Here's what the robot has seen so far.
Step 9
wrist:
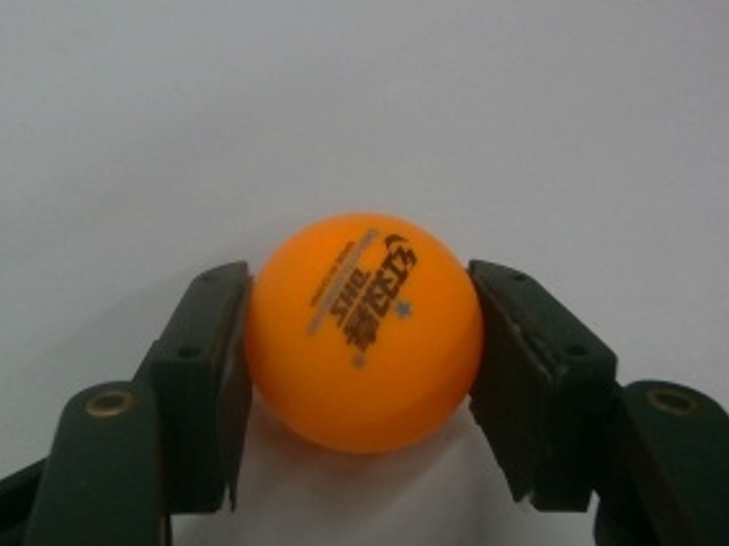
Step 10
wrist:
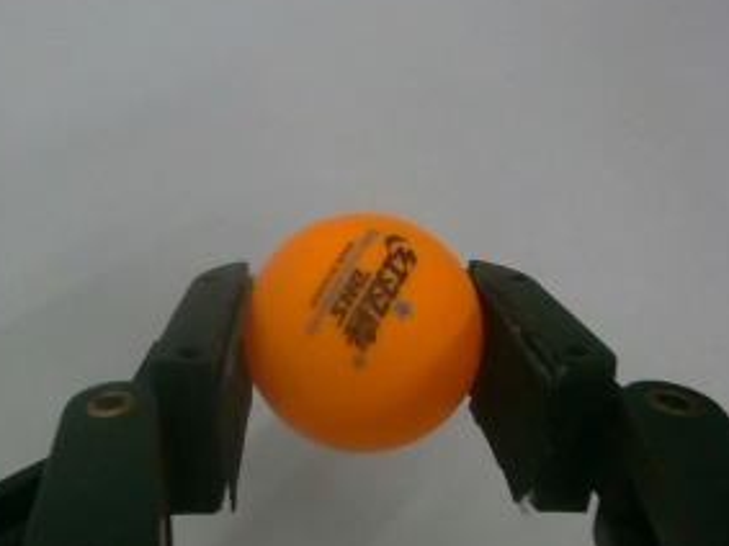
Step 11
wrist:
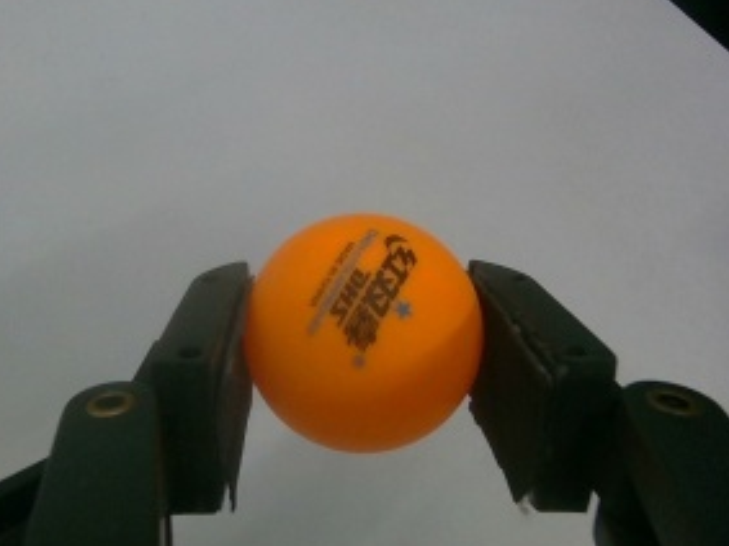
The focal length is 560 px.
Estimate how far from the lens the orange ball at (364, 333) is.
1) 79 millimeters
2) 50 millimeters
1) 79 millimeters
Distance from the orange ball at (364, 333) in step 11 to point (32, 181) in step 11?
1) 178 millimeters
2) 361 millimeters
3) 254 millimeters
1) 178 millimeters
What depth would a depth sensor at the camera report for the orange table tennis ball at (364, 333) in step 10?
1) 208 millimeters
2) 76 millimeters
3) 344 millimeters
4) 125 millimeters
2) 76 millimeters
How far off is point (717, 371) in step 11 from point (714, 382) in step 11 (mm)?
7 millimeters
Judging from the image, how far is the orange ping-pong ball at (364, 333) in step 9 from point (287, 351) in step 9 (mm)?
12 millimeters
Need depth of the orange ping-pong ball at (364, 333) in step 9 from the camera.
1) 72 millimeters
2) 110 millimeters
1) 72 millimeters
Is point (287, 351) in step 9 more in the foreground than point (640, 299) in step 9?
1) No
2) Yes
2) Yes
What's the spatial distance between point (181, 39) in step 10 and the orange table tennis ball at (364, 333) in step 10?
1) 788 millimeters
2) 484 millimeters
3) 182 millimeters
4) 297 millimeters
3) 182 millimeters
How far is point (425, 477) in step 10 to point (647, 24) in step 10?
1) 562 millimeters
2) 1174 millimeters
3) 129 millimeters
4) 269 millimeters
4) 269 millimeters
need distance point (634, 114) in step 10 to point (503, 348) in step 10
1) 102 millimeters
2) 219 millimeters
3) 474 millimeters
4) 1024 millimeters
2) 219 millimeters
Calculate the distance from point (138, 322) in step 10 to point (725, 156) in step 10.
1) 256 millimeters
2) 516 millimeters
1) 256 millimeters
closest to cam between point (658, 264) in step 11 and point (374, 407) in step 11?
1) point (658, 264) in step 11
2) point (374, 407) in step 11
2) point (374, 407) in step 11
